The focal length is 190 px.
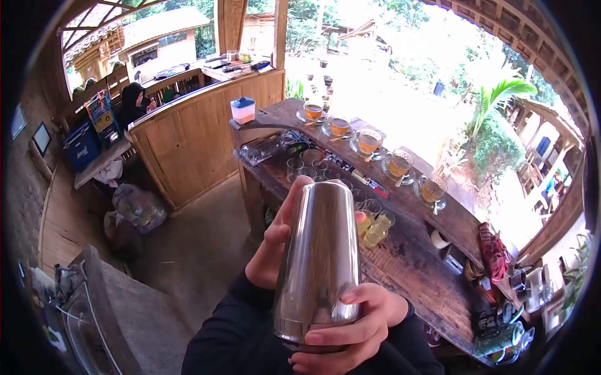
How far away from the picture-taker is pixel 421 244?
61.5 centimetres

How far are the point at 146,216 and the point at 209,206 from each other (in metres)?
0.58

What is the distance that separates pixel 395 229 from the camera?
2.135 feet

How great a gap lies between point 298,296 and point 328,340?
0.05 m

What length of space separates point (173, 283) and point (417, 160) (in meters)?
1.98

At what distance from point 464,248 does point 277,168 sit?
0.76m

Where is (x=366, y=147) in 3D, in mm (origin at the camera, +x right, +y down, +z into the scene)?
(220, -132, 649)

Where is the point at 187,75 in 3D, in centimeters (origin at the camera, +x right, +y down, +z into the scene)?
(-135.4, -128.4, 168.1)

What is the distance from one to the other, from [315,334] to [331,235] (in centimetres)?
8.9

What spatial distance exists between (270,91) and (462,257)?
1767 mm

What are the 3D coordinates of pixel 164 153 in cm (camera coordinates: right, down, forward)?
(-96.1, -22.2, 107.0)

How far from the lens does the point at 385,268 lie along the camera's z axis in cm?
54.2

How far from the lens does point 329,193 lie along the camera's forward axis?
0.624 feet

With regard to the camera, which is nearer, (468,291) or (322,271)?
(322,271)

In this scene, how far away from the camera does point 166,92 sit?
1.73 m

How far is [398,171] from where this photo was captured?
599mm

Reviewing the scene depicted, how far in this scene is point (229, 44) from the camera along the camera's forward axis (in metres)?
1.89

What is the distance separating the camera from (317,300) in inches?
5.49

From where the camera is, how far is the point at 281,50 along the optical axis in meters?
1.34
